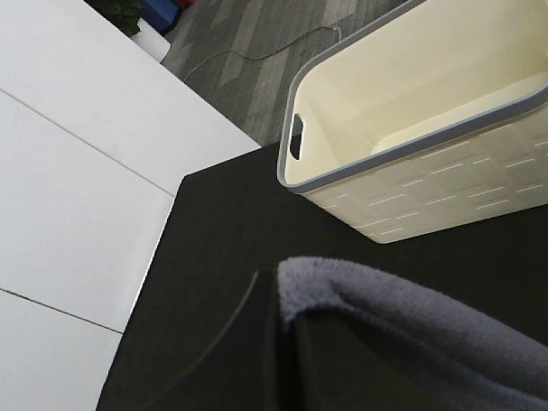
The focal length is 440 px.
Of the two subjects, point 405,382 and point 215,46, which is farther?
point 215,46

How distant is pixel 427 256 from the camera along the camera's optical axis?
587 millimetres

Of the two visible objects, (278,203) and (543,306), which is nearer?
(543,306)

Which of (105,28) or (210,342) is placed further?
(105,28)

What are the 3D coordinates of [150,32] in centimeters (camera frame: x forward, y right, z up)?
(349.5, -97.9, 137.3)

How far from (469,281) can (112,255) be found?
0.74 m

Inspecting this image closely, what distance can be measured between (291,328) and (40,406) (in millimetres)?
905

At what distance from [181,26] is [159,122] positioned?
3.04 meters

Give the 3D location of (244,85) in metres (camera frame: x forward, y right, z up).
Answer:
(2.536, -0.171, 0.691)

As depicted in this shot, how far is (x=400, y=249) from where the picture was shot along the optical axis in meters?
0.62

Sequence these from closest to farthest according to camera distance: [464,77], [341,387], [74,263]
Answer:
[341,387] < [464,77] < [74,263]

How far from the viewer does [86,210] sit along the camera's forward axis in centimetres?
97.4

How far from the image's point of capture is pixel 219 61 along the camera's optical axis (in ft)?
9.63

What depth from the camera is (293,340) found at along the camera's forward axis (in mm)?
90

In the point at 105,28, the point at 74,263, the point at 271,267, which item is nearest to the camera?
the point at 271,267

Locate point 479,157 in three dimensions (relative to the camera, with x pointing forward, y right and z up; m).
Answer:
(0.464, 0.215, 0.050)

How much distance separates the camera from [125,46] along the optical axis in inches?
46.86

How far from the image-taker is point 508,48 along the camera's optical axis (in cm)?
61.1

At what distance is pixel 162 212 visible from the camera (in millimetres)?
1112

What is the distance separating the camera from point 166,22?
12.325 ft

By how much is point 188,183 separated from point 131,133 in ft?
0.62

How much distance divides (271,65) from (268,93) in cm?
22.3

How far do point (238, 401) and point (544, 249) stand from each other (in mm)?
532
